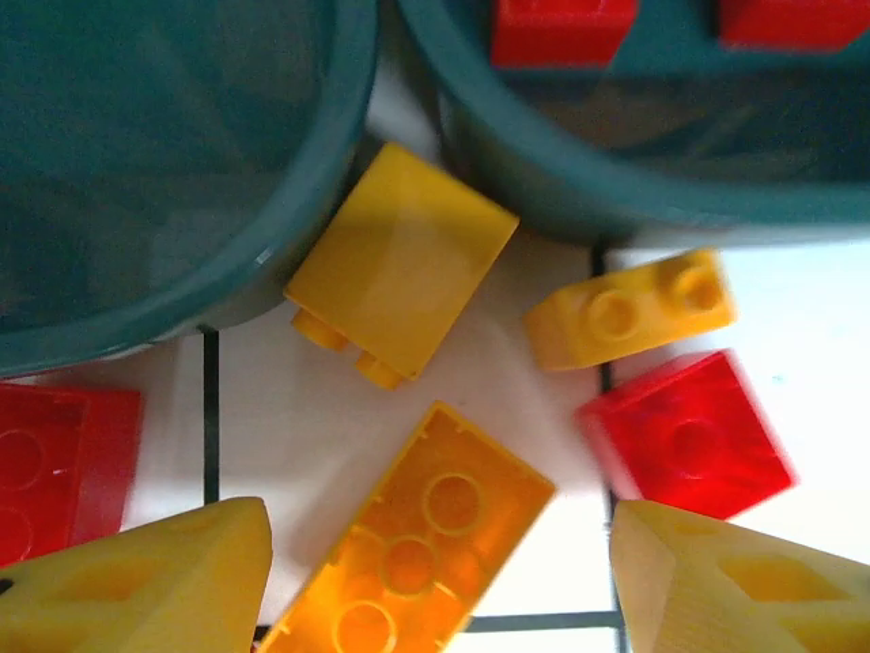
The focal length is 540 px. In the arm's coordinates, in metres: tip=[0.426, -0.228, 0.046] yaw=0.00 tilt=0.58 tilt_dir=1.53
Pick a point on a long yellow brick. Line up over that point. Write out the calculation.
Long yellow brick: pixel (408, 544)
Going straight down, the gripper lands at: (437, 502)
Offset right in the image ~ -0.006 m
Offset up in the image ~ -0.010 m
Image right, in the arm's axes = (cos(yaw), sin(yaw)) = (cos(0.00), sin(0.00)) = (1.000, 0.000)
Image up, in the arm's axes = (-sin(yaw), cos(yaw)) = (0.000, 1.000)
Move = offset right * image right + offset up * image up = -0.006 * (1.000, 0.000) + (-0.010) * (0.000, 1.000) = (-0.006, -0.010) m
Goal = tip + move = (0.426, -0.228) + (-0.006, -0.010) = (0.420, -0.238) m
Length of the move = sqrt((-0.006)**2 + (-0.010)**2) = 0.012 m
Lined up before the move (within 0.02 m)? 0.012 < 0.02, so yes
